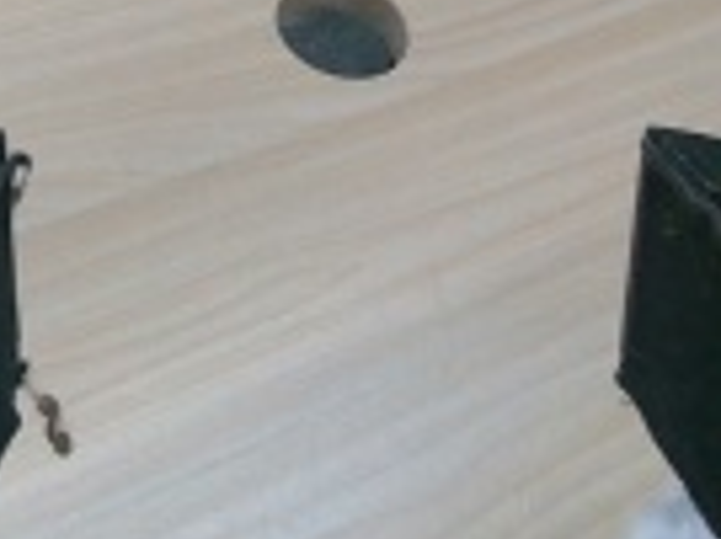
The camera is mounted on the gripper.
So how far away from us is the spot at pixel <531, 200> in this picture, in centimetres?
39.3
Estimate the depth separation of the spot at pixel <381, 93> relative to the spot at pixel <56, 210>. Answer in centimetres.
5.6
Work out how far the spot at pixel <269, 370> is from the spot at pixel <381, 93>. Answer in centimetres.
11.5
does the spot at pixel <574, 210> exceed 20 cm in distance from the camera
yes
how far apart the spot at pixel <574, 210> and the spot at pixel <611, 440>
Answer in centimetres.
7.9
